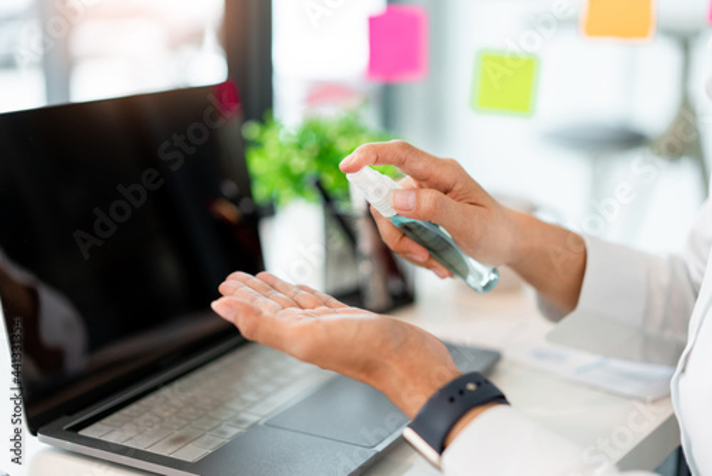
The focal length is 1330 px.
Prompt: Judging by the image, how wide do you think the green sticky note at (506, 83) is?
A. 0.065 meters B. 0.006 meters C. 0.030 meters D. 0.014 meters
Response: A.

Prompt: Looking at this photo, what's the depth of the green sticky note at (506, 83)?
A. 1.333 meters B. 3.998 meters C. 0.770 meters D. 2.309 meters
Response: A.

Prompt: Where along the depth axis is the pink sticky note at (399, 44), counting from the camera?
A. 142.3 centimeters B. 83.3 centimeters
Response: A.

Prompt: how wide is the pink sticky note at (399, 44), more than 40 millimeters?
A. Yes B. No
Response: A.

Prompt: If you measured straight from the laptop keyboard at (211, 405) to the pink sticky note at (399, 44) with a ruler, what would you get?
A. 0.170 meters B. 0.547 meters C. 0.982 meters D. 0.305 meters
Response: B.

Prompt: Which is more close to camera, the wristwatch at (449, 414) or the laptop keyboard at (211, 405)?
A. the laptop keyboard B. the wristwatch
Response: B.

